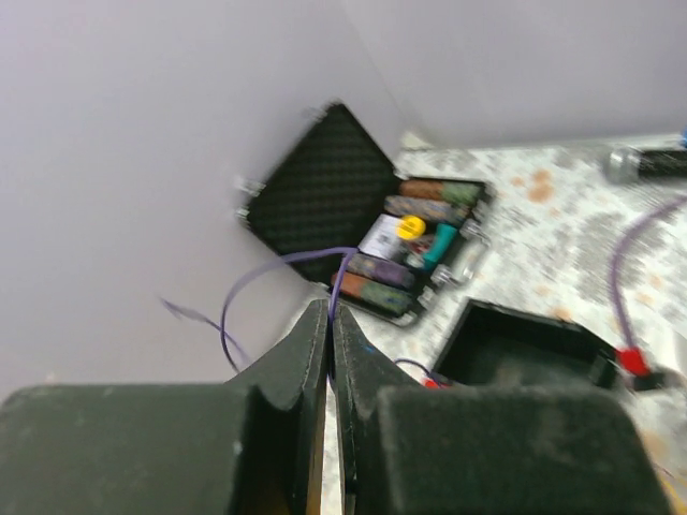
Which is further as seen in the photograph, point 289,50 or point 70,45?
point 289,50

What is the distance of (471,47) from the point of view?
28.81 inches

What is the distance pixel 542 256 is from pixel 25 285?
28.21 inches

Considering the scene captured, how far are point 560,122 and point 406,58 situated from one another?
320mm

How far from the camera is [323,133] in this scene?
2.558 feet

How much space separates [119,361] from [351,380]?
0.665 meters

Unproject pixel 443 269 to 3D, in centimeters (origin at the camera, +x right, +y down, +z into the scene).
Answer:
(17.2, 1.3, 66.7)

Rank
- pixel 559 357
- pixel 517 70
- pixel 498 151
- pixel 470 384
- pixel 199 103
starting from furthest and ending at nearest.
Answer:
pixel 498 151, pixel 517 70, pixel 199 103, pixel 470 384, pixel 559 357

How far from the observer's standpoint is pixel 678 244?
52.4cm

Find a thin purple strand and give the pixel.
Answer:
(281, 261)

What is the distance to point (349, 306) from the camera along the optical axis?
0.762 metres

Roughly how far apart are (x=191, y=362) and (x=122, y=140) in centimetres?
37.1

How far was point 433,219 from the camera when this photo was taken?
750mm

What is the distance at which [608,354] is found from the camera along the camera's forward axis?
17.73 inches

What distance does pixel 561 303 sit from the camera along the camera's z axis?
0.561 metres

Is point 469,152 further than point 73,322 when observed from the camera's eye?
Yes

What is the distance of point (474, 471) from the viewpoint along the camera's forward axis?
0.030 metres

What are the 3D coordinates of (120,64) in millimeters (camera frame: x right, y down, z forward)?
(-297, -272, 577)
